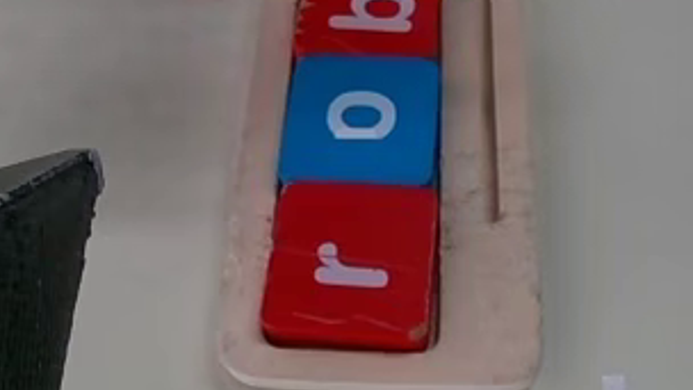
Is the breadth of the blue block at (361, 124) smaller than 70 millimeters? yes
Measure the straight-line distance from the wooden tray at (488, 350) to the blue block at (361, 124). Estimated: 49 millimeters.
